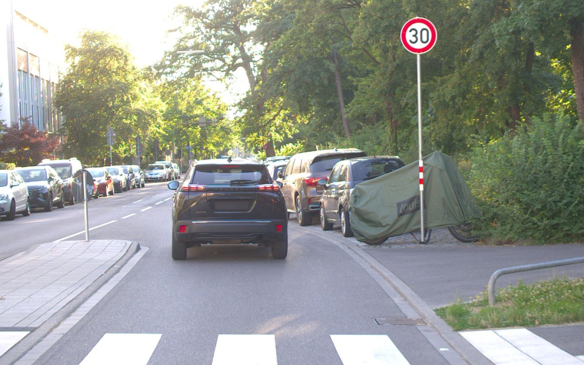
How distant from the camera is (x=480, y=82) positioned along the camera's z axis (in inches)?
1041

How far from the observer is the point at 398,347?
9.31 m

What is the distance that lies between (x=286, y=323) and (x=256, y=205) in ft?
17.6

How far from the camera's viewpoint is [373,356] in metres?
8.90

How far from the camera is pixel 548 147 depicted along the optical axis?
1812cm

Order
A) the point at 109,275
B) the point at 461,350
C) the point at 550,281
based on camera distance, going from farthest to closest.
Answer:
the point at 109,275
the point at 550,281
the point at 461,350

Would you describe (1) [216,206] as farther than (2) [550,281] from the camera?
Yes

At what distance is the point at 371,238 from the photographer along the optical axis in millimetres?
18814

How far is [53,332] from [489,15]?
1558 cm

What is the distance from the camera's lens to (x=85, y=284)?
534 inches

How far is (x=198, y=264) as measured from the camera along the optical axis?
638 inches

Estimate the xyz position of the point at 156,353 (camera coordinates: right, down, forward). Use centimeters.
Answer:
(-110, 138, 887)

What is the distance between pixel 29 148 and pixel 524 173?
56.0 metres

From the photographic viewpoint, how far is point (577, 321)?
32.6ft

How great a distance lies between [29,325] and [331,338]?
112 inches

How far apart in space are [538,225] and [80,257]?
725cm

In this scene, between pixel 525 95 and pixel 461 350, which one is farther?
pixel 525 95

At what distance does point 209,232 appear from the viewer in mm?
15830

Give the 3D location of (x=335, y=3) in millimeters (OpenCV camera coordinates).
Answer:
(1209, -4910, 30253)

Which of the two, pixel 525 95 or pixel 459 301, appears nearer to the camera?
pixel 459 301

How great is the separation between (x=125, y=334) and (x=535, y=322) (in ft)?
12.3

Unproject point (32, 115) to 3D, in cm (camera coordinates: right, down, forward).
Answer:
(-1689, -430, 7133)

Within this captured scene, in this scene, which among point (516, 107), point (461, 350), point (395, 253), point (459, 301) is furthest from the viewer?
point (516, 107)
